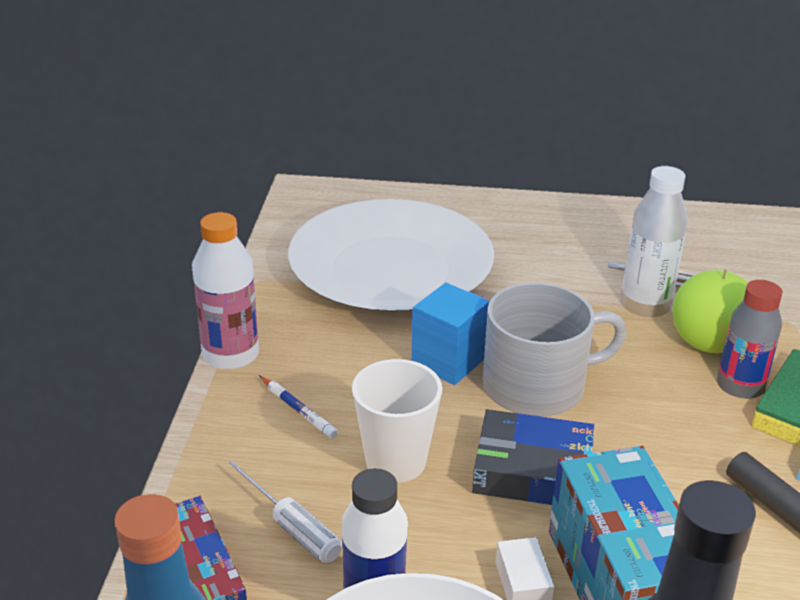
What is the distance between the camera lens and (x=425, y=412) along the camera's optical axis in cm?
82.5

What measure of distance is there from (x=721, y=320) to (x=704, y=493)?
553 mm

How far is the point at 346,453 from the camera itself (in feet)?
2.95

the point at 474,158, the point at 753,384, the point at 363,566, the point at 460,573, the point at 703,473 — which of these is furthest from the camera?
the point at 474,158

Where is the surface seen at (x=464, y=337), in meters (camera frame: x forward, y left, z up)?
(0.952, -0.057, -0.033)

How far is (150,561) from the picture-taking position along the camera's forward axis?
0.52m

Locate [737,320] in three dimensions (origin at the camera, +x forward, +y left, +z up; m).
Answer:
(0.933, -0.290, -0.018)

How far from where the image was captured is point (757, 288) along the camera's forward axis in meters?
0.92

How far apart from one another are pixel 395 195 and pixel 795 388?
509 mm

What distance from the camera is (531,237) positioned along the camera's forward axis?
1182mm

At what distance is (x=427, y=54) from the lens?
3.18 metres

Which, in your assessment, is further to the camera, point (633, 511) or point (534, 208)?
point (534, 208)

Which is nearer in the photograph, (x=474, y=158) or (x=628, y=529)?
(x=628, y=529)

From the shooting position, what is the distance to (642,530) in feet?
2.39

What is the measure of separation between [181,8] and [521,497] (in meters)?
2.93

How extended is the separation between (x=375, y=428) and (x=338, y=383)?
0.15 meters

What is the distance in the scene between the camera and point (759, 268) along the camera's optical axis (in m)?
1.14
